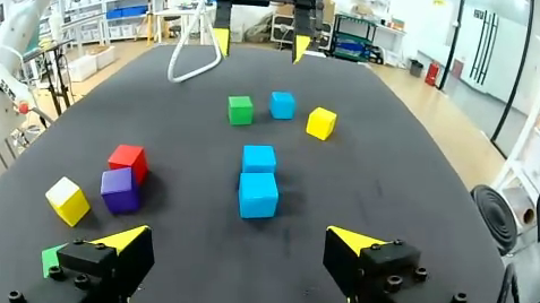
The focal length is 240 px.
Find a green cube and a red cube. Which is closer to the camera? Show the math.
Green cube: at (238, 104), depth ≈ 32.2 cm
Red cube: at (128, 155), depth ≈ 22.0 cm
Comparison: 22.0 < 32.2
Closer to the camera: red cube
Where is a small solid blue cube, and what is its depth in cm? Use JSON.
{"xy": [281, 101], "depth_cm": 34.0}
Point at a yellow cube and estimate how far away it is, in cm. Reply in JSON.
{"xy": [67, 199], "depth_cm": 16.4}
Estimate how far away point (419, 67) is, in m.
3.563
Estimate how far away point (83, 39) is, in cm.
379.0
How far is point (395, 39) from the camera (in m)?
3.799
